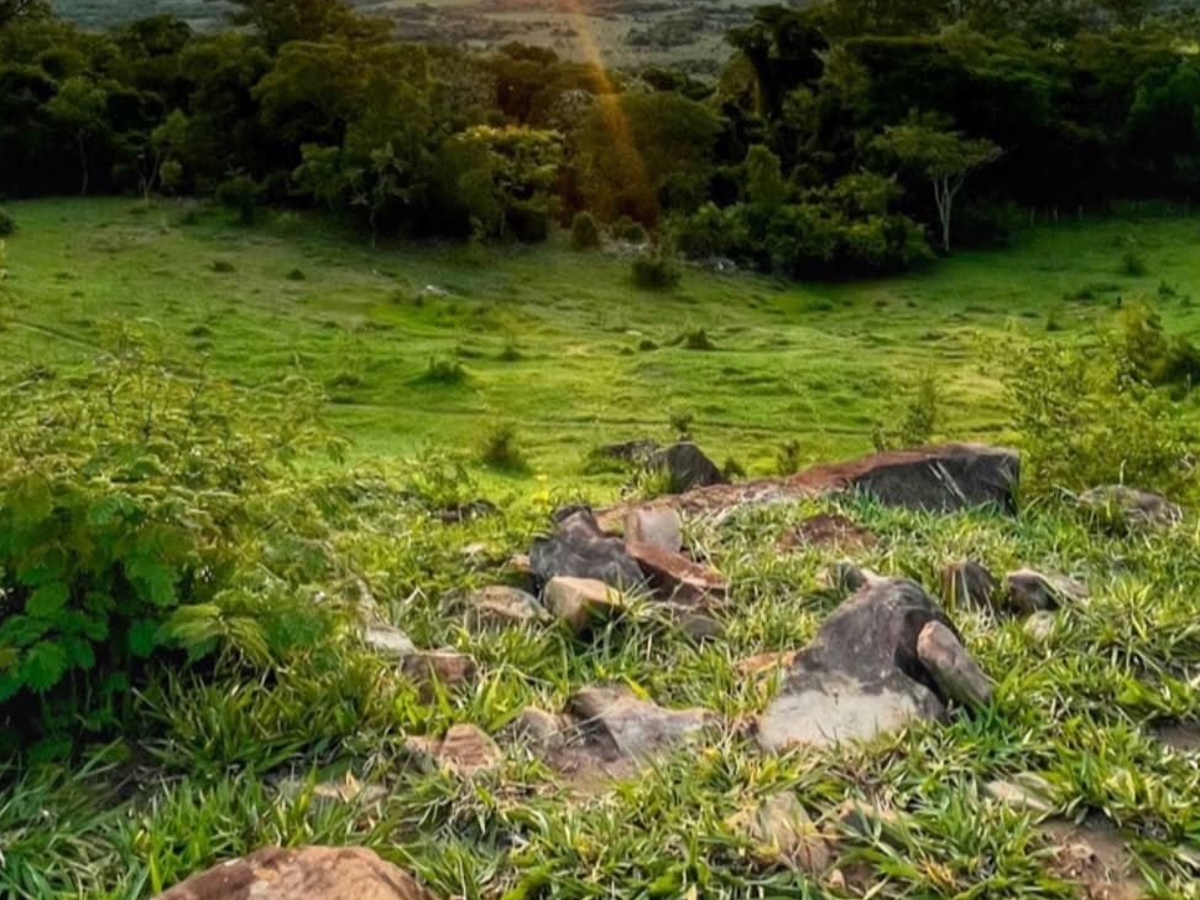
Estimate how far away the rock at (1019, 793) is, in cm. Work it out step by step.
Edge pixels: (982, 783), (1057, 809)
Real size ≈ 27.1 cm
Apparent size = √((1057 − 982)² + (809 − 783)²) = 79 px
Focal length ≈ 1170 px
Distance from the camera = focal length × real size ÷ apparent size = 1170 × 27.1 ÷ 79 = 401.4 cm
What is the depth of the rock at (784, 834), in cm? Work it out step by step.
Edge pixels: (763, 797), (819, 877)
Real size ≈ 30.9 cm
Apparent size = √((819 − 763)² + (877 − 797)²) = 98 px
Distance from the camera = focal length × real size ÷ apparent size = 1170 × 30.9 ÷ 98 = 368.9 cm
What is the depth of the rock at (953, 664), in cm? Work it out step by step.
Edge pixels: (923, 624), (987, 706)
Real size ≈ 40.6 cm
Apparent size = √((987 − 923)² + (706 − 624)²) = 104 px
Distance from the camera = focal length × real size ÷ apparent size = 1170 × 40.6 ÷ 104 = 456.8 cm
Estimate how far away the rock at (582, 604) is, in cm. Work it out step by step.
Edge pixels: (542, 603), (622, 604)
Real size ≈ 37.6 cm
Apparent size = √((622 − 542)² + (604 − 603)²) = 80 px
Distance from the camera = focal length × real size ÷ apparent size = 1170 × 37.6 ÷ 80 = 549.9 cm
